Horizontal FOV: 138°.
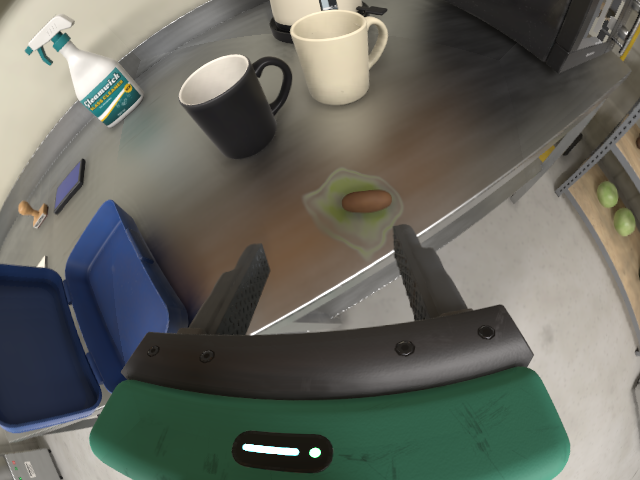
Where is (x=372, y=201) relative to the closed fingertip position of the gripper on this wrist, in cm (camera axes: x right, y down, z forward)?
(4.0, -3.8, 6.8)

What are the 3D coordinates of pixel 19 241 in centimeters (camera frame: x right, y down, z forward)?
(-83.3, 0.4, 39.1)

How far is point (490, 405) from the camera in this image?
0.117ft

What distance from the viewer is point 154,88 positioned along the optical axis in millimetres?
401

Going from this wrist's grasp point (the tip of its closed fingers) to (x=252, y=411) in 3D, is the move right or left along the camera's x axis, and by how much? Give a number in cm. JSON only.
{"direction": "left", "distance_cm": 1.9}

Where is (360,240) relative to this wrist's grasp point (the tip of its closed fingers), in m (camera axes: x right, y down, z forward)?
(0.031, -0.005, 0.080)

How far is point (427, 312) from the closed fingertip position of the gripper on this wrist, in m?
0.080

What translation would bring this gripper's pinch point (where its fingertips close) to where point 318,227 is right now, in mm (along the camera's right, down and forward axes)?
(-6, -17, 91)

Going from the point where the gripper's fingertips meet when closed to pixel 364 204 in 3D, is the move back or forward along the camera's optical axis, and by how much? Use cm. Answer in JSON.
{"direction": "forward", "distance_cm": 7.0}

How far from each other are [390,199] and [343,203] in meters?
0.041

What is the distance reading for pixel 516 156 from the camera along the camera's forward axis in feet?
0.754

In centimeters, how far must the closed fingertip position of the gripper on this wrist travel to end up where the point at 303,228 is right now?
9.7

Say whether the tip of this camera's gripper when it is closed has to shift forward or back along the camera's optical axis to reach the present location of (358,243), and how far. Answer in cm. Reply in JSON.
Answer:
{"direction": "forward", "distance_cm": 8.0}

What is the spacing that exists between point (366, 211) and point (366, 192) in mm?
17

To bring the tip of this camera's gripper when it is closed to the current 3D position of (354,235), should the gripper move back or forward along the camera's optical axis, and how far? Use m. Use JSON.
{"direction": "forward", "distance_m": 0.082}

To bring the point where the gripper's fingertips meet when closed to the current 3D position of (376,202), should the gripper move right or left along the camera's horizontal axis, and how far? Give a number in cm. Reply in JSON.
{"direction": "right", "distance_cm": 4.3}

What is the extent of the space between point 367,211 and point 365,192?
0.055ft

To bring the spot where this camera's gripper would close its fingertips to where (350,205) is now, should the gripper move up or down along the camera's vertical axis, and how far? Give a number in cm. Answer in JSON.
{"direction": "up", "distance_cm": 3.5}

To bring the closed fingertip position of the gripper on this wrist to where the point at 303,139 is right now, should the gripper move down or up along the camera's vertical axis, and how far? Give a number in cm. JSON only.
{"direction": "up", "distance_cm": 11.7}

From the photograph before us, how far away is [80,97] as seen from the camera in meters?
0.294
